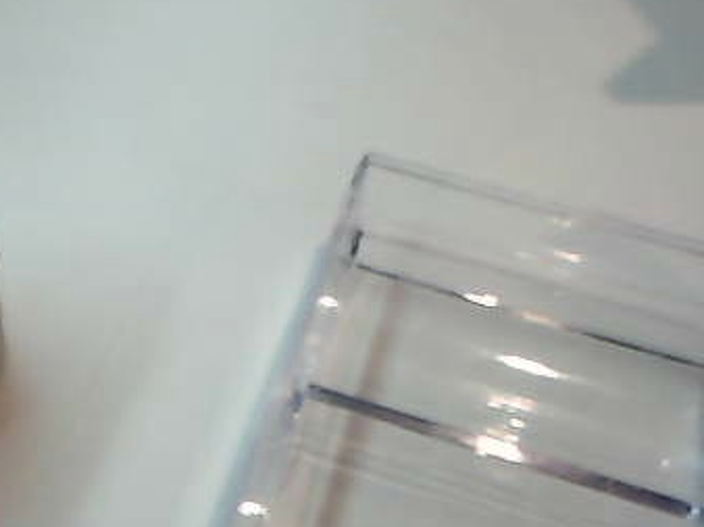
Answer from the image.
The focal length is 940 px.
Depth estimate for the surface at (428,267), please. 18.4 centimeters.
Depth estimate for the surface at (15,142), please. 18.9 centimeters.
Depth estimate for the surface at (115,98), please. 20.0 centimeters.
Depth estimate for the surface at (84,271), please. 17.1 centimeters.
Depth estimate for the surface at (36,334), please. 16.1 centimeters.
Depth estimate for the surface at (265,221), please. 18.5 centimeters.
